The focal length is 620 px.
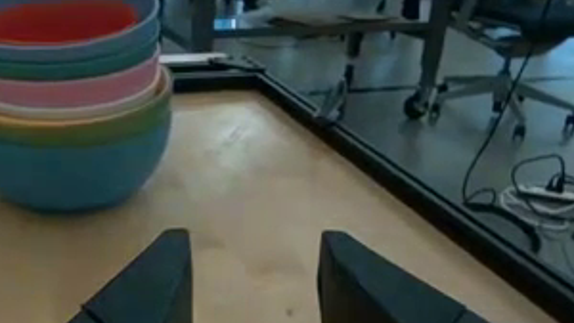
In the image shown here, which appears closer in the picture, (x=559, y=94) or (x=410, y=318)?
(x=410, y=318)

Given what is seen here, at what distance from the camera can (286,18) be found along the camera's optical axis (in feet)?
9.87

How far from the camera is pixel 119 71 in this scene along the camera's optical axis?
0.43 meters

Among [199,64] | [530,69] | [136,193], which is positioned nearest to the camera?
[136,193]

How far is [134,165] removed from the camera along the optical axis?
0.47m

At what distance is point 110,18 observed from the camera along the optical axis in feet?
1.64

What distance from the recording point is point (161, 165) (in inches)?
22.49

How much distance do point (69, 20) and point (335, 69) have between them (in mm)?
3287

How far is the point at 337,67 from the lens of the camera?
12.405 feet

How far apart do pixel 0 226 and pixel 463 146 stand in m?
2.62

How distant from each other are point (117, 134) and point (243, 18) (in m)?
2.63

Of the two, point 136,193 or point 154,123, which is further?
point 136,193

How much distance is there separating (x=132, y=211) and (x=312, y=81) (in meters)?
3.07

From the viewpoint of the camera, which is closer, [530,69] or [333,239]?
[333,239]

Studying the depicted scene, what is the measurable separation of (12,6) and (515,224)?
1957 millimetres

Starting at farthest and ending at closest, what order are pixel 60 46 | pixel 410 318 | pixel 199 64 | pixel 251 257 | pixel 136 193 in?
pixel 199 64
pixel 136 193
pixel 251 257
pixel 60 46
pixel 410 318

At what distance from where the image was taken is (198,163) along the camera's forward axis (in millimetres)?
585

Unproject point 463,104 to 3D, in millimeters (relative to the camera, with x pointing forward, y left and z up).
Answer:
(3436, -902, 301)

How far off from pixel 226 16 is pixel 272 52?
3.023 feet

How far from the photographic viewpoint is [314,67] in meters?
3.74

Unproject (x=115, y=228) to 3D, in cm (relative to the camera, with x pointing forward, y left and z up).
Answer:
(45.9, 12.9, -5.1)

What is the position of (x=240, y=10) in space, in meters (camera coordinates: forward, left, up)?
(3.234, 0.250, 0.784)

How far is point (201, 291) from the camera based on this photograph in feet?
1.32
